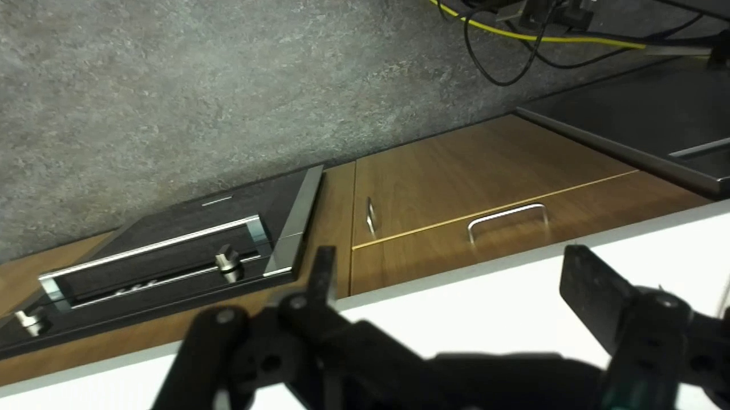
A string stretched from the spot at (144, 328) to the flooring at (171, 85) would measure 80.8 cm.
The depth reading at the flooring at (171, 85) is 116.8 cm.
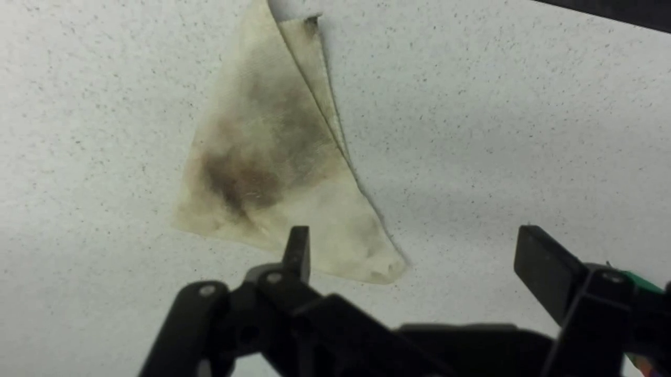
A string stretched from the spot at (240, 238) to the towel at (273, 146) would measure 9.7 cm.
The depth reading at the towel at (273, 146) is 31.3 cm.
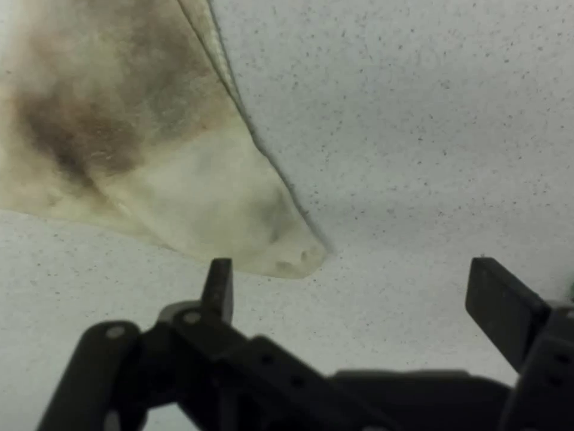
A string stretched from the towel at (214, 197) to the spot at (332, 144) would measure 8.4 cm.
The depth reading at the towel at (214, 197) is 28.5 cm.
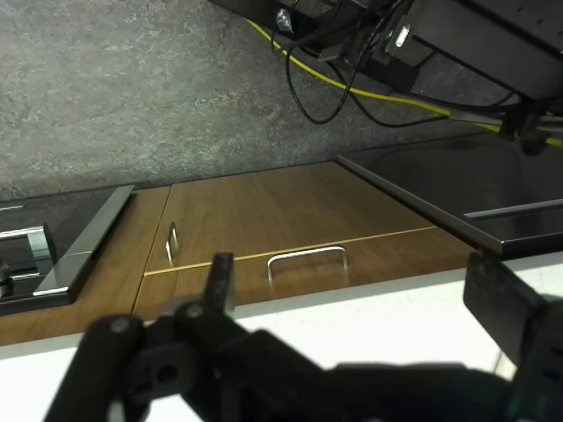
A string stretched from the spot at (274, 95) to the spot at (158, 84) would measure 31.3 cm.
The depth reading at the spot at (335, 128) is 124.4 cm.
